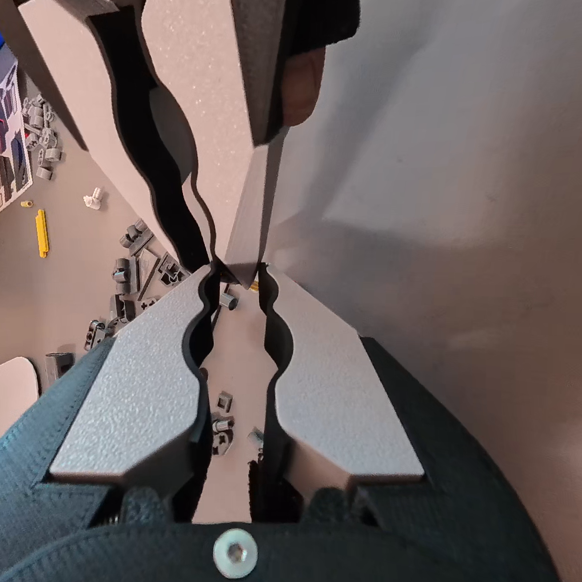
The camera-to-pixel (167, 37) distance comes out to 3.3 inches.
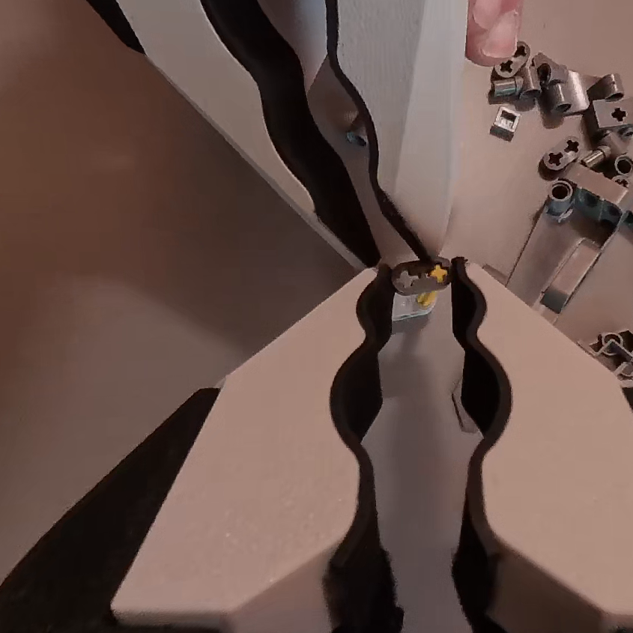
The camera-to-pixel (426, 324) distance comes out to 7.1 inches.
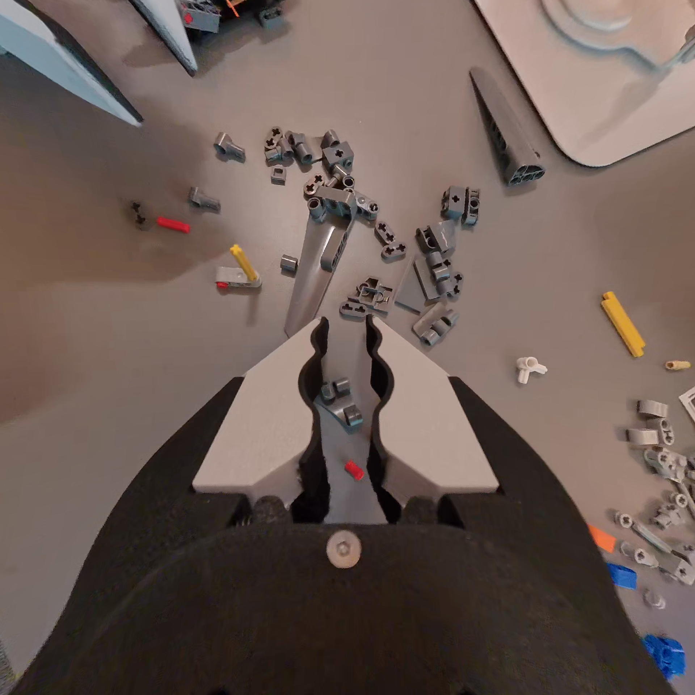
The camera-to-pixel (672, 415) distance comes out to 7.1 inches.
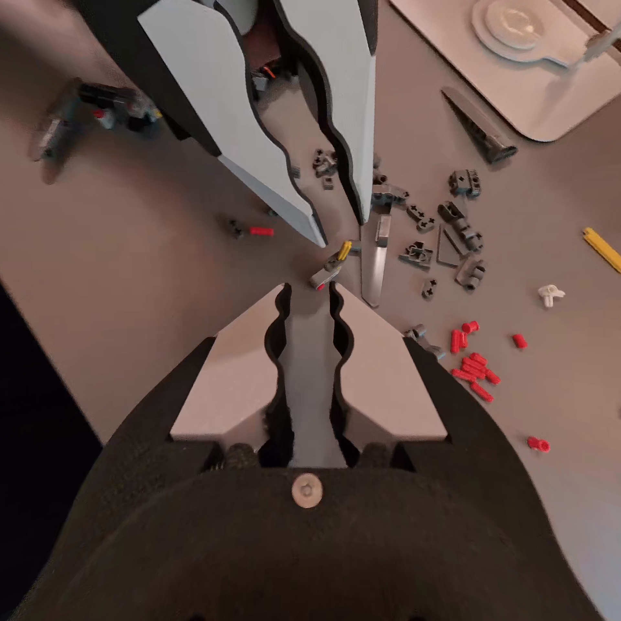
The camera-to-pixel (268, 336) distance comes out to 3.7 inches.
